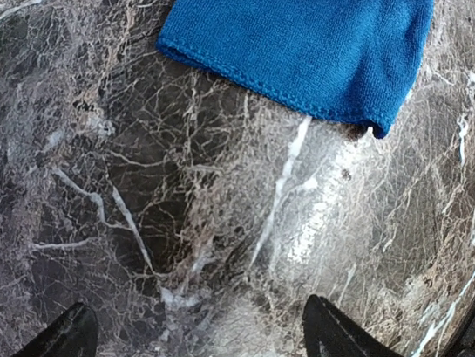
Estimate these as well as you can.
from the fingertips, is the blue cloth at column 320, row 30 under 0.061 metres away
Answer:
no
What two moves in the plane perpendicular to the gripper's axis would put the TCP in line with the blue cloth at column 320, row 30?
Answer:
right: 0.061 metres, up: 0.093 metres
